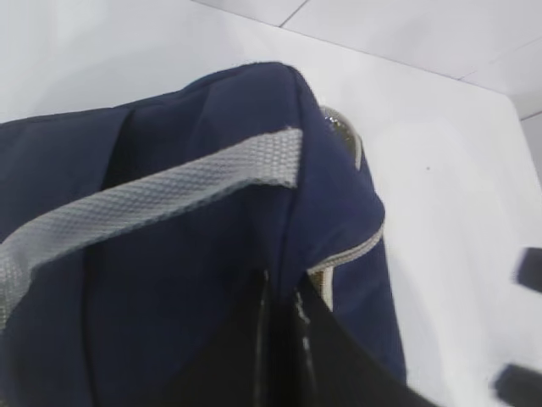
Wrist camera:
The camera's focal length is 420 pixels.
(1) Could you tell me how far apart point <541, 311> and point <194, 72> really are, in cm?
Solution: 67.3 centimeters
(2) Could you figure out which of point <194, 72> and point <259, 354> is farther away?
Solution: Point <194, 72>
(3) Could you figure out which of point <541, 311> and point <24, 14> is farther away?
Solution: Point <541, 311>
